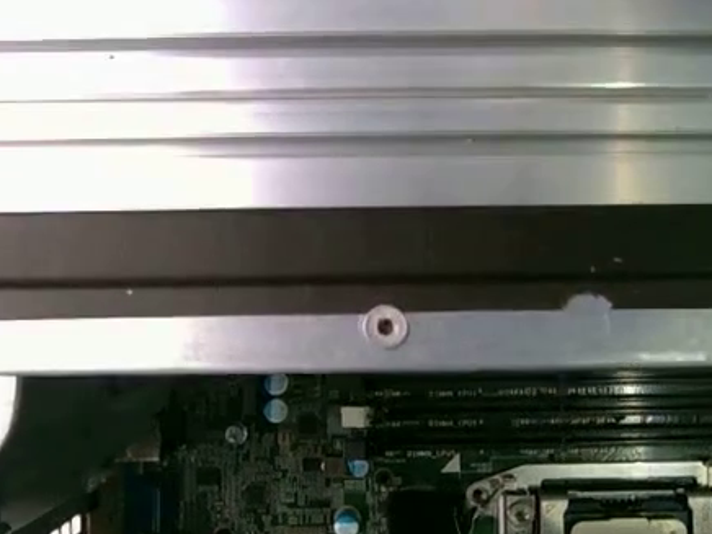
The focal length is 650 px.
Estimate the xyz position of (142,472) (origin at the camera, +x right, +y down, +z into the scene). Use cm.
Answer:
(-7.1, 6.9, 21.8)

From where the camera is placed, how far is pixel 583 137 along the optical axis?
0.257 meters

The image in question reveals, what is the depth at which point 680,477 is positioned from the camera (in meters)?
0.215

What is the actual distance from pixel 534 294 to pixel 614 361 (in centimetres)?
1.2

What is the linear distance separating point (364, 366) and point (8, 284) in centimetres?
4.2

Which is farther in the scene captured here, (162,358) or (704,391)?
(704,391)

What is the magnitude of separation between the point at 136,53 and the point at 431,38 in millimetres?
117

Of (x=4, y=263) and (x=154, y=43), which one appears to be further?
(x=154, y=43)

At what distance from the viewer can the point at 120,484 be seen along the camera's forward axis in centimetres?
20.6

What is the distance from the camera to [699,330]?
0.238 feet

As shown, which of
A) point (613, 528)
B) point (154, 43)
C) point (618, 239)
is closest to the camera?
point (618, 239)

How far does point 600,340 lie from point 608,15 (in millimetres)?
226

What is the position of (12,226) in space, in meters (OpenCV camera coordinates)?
(-0.039, -0.005, 0.075)

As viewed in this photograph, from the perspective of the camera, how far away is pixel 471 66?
0.842 feet

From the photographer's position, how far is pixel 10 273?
0.075 meters

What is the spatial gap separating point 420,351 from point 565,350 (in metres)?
0.017

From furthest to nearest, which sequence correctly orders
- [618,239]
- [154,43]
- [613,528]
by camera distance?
[154,43], [613,528], [618,239]

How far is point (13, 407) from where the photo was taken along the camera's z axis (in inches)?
3.02

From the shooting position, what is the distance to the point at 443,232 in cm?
7.3

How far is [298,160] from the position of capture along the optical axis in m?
0.258

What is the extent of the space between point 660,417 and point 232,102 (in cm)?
19.8

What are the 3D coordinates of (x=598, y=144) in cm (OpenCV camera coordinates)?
(9.8, -4.9, 25.7)

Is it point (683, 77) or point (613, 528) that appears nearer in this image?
point (613, 528)
